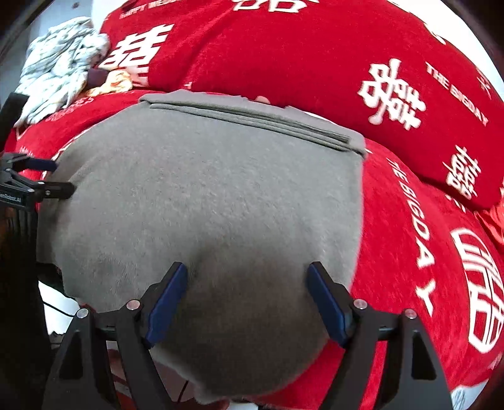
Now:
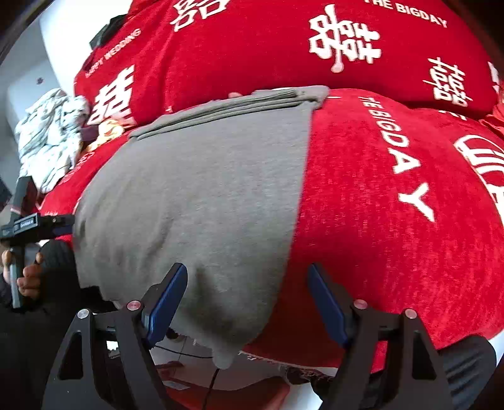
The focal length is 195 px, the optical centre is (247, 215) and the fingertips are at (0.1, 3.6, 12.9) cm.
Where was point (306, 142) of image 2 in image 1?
[359, 207]
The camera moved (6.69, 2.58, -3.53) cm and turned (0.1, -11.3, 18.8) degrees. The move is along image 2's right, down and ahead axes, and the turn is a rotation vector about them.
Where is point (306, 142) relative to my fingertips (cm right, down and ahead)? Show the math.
Match in image 1: (359, 207)
Lens distortion: too large to triangulate
Estimated depth ≈ 16.9 cm
Right of the camera ≈ 5.6 cm
Down from the camera ≈ -6.9 cm
From the fingertips = (right, down, depth) − fingertips = (5.6, -6.9, 16.9) − (0.1, 3.6, 12.9) = (5.5, -10.5, 4.0) cm
If I closed now, would that point be between the fingertips? no
